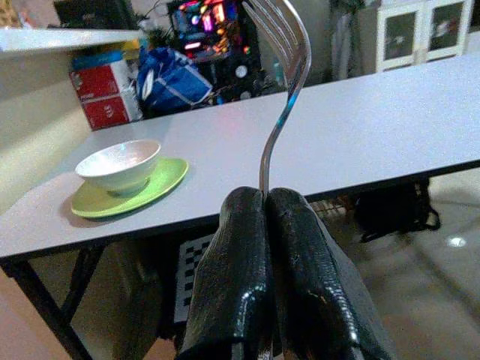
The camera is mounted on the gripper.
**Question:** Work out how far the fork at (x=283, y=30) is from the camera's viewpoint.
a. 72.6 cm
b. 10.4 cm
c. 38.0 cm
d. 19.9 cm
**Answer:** b. 10.4 cm

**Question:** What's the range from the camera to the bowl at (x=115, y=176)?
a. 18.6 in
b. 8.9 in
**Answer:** a. 18.6 in

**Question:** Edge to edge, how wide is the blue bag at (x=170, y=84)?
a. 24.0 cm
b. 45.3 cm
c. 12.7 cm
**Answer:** a. 24.0 cm

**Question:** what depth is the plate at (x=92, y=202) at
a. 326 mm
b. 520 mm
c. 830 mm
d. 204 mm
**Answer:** b. 520 mm

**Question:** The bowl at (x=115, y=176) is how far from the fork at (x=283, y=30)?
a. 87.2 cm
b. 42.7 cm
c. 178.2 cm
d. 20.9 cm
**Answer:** b. 42.7 cm

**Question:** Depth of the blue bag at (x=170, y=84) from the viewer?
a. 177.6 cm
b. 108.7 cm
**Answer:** b. 108.7 cm

